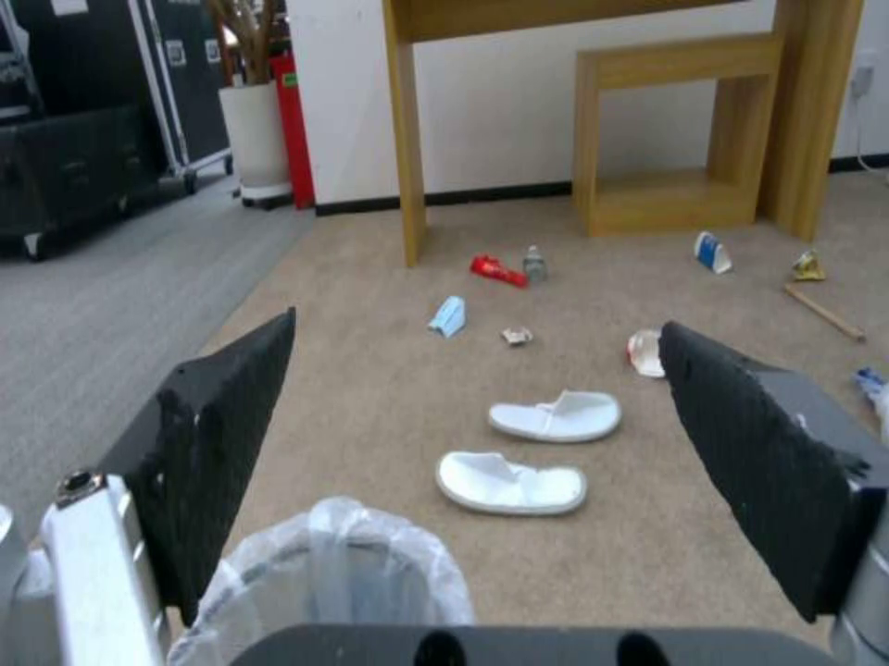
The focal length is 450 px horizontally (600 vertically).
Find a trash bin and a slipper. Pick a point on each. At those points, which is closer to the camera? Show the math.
Trash bin: at (344, 562), depth ≈ 41.7 cm
Slipper: at (482, 482), depth ≈ 78.8 cm
Comparison: 41.7 < 78.8
Closer: trash bin
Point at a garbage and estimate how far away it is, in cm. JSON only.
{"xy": [711, 252], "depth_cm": 134.5}
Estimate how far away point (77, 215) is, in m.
2.12
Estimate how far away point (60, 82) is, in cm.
251.0
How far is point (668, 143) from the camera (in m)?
1.95
